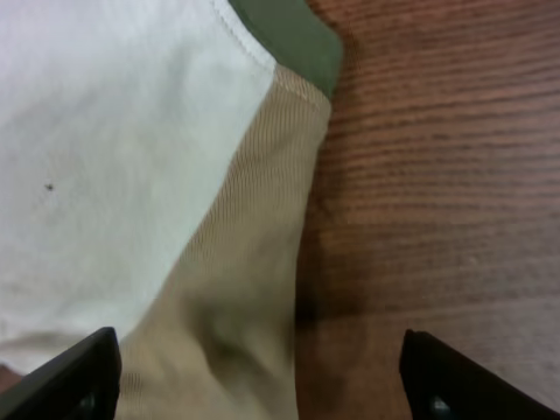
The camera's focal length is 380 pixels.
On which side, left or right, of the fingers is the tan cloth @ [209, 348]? Left, that's it.
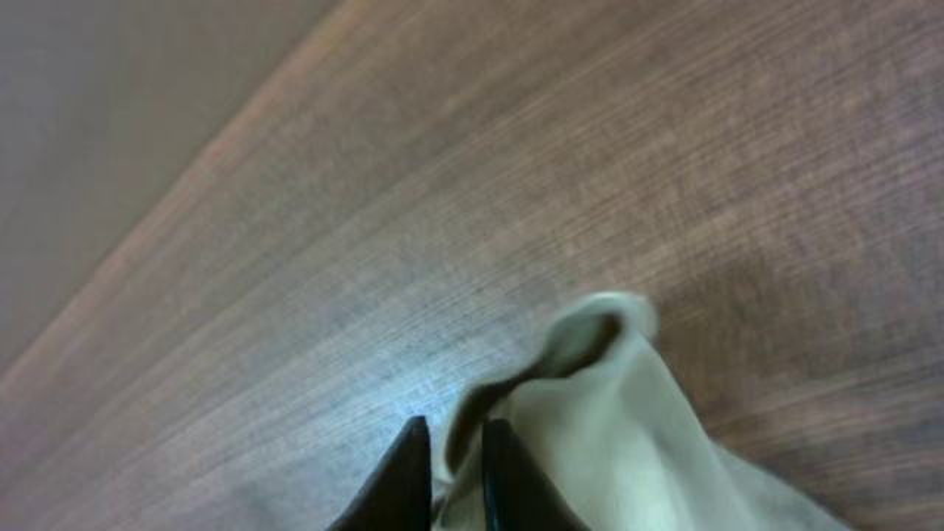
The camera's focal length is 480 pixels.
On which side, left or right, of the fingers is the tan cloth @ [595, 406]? Right, that's it.
